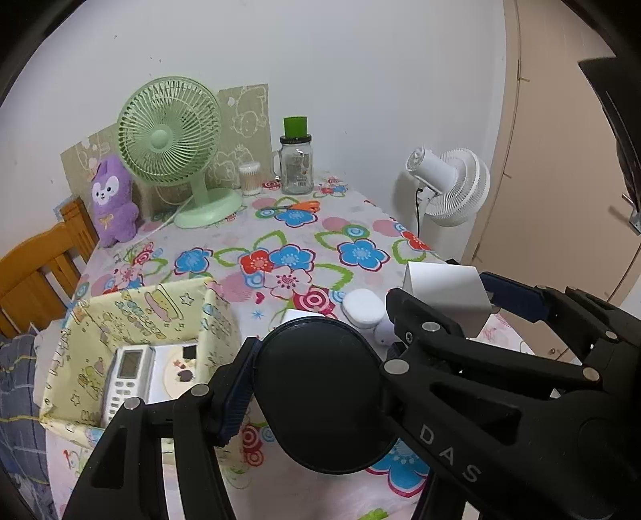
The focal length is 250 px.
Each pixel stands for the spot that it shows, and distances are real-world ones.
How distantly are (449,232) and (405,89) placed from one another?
0.801 meters

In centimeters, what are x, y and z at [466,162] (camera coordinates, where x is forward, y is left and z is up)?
(62.5, -45.6, 37.4)

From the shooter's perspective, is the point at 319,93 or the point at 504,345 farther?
the point at 319,93

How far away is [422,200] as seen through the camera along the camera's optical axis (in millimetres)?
724

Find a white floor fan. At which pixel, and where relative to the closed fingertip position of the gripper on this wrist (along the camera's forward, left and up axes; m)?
[453,184], offset (0.531, -0.413, 0.337)

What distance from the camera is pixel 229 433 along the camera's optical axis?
6.3 cm

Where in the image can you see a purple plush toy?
(112,200)

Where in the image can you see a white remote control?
(126, 376)

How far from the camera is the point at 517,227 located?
0.884 metres

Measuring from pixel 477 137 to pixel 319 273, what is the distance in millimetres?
1054

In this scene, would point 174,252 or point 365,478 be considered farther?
point 174,252

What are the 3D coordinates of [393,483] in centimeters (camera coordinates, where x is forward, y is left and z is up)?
(15.6, -6.2, -18.0)

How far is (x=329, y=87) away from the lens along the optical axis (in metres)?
0.526

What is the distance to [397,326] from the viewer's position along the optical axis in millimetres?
102

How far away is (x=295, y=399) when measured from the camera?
9.0 centimetres

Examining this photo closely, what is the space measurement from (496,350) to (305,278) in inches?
11.81

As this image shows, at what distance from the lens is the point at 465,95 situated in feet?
2.150

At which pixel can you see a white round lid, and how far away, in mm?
(363, 306), 289 mm

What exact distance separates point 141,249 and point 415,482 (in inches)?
23.27

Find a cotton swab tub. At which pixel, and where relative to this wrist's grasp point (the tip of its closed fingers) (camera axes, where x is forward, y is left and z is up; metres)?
(249, 178), offset (0.415, 0.178, 0.281)

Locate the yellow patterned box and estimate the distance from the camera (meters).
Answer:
[160,308], 0.210 meters

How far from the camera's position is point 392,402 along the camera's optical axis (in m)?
0.062

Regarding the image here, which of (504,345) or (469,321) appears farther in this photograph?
(504,345)
